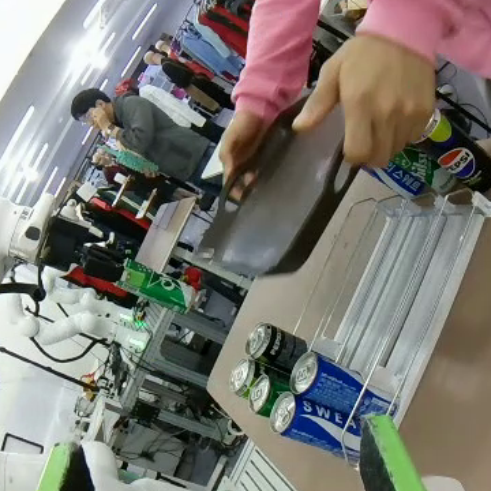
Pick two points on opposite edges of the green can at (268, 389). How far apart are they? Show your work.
True size ≈ 5.5 cm
Edge pixels: (252, 411), (278, 377)
Size in pixels = sqrt((278 - 252)^2 + (411 - 377)^2) = 43 px
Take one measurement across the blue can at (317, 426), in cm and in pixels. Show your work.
True size ≈ 5.0 cm
Edge pixels: (311, 445), (325, 406)
Size in pixels = sqrt((325 - 311)^2 + (445 - 406)^2) = 41 px
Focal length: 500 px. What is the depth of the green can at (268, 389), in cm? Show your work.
Depth = focal length * true size / size in pixels = 500 * 5.5 / 43 = 64.0 cm
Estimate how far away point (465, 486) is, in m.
0.46
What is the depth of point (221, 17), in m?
3.10
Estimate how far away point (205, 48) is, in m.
4.64
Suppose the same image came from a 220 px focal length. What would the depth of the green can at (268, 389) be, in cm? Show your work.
Depth = focal length * true size / size in pixels = 220 * 5.5 / 43 = 28.1 cm
